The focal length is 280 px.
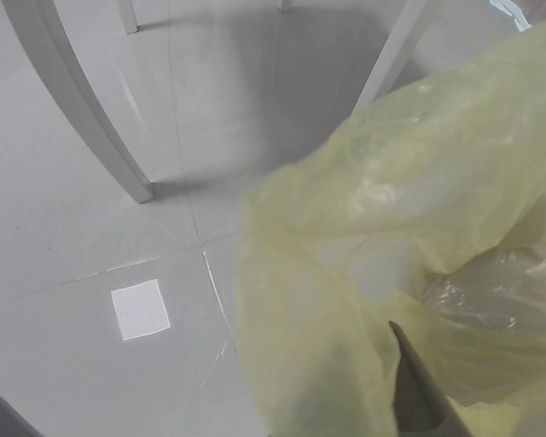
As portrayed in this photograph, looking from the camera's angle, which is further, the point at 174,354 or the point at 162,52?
the point at 162,52

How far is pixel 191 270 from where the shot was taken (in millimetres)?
355

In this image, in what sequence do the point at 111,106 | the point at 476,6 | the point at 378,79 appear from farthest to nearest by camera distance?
the point at 476,6 > the point at 111,106 > the point at 378,79

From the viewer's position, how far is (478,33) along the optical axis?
61.8 cm

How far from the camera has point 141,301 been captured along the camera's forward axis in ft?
1.11

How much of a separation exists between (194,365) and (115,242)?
0.18m

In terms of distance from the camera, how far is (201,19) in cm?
50.3

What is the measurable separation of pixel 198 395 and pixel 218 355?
5.4cm

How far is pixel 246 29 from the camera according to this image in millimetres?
500

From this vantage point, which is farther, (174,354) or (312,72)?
(312,72)

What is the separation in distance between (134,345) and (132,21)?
54.6 centimetres

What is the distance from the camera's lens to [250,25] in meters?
0.51

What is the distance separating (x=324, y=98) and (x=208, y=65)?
0.723 feet

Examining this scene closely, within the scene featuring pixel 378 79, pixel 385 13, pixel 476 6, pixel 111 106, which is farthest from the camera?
pixel 476 6

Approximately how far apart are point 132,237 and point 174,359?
6.17 inches

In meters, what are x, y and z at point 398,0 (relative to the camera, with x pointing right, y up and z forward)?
(0.339, 0.663, 0.615)

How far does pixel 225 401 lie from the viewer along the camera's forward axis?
1.001ft

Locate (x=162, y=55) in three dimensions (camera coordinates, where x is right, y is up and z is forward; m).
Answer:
(-0.221, 0.287, 0.464)

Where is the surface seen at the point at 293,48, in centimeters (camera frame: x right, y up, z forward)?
(2.3, 33.6, 49.2)

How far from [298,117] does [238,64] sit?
16.0 cm

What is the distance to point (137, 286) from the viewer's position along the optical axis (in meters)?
0.34

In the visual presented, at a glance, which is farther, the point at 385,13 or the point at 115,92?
the point at 385,13

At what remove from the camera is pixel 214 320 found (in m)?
0.34
